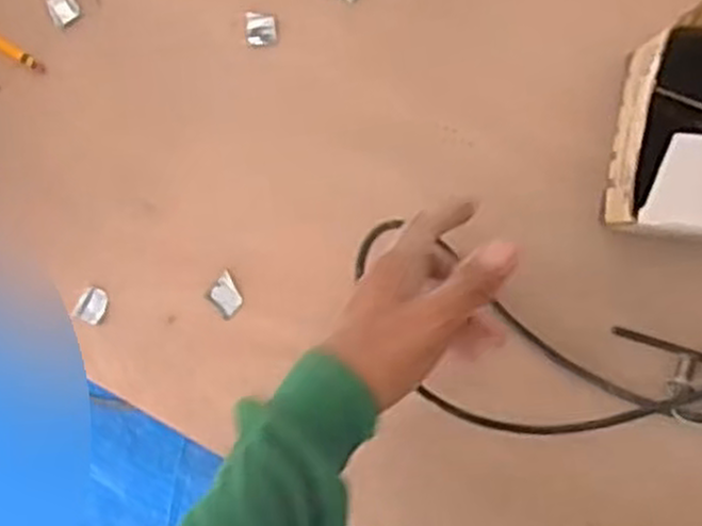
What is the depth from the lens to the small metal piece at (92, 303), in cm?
63.8
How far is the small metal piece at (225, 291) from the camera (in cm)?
62.5
